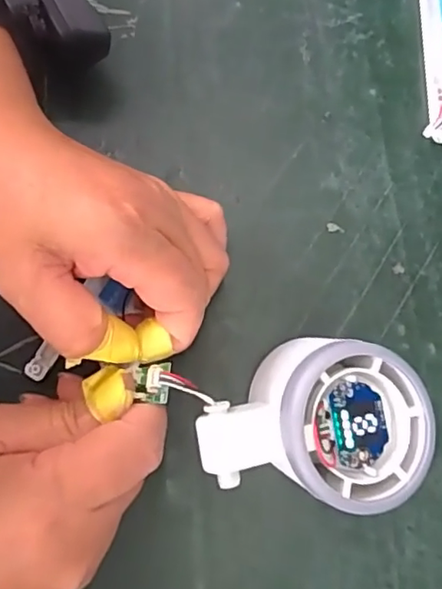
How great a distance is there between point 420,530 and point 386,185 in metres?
0.16

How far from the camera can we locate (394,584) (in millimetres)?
269

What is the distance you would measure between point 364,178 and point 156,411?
0.16m

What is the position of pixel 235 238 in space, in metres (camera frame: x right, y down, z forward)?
(0.007, -0.031, 0.281)

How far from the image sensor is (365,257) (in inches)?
11.24

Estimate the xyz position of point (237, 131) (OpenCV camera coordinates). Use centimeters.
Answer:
(0.9, -9.0, 28.9)

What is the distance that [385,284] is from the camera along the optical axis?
0.29 meters

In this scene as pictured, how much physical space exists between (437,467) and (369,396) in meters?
0.07

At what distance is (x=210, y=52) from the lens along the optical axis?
11.56 inches

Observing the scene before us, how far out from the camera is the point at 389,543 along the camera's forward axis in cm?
27.1

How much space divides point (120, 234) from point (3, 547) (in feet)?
0.36

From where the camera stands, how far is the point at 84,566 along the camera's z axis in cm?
21.0

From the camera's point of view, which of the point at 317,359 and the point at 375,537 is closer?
the point at 317,359

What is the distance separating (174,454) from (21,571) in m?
0.09

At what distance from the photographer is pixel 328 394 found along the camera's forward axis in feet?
0.73

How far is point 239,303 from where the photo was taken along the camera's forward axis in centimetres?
28.1

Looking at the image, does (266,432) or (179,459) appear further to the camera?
(179,459)

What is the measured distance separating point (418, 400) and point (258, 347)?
0.255 feet

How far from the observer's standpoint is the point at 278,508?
0.884ft

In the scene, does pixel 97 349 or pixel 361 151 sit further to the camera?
pixel 361 151

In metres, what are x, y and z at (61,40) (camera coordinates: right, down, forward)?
(-0.077, -0.123, 0.242)
